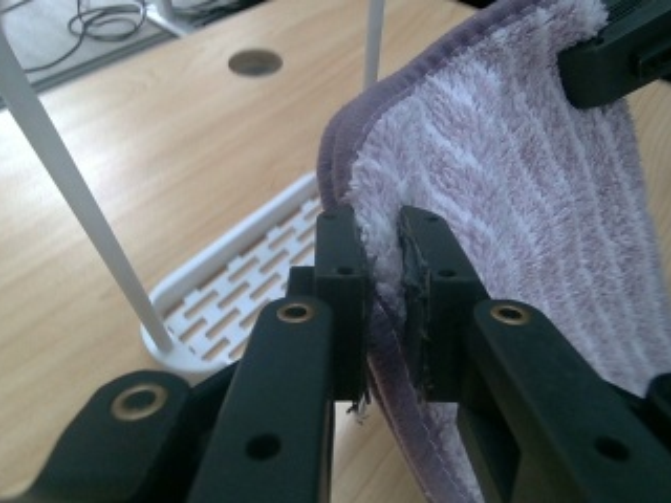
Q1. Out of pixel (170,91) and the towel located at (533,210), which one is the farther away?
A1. Pixel (170,91), I'd say.

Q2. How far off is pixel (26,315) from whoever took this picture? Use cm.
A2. 24.9 cm from the camera.

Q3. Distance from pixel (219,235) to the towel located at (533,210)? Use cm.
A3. They're about 19.4 cm apart.

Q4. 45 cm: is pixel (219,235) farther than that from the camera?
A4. No

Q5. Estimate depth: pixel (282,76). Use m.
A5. Around 0.405 m.

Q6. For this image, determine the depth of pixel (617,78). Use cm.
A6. Around 13.9 cm.

